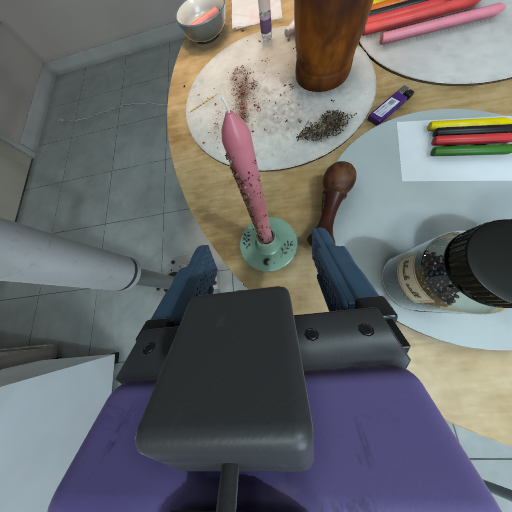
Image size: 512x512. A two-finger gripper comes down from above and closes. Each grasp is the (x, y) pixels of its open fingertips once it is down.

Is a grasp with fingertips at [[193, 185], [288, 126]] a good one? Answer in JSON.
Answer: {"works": true}

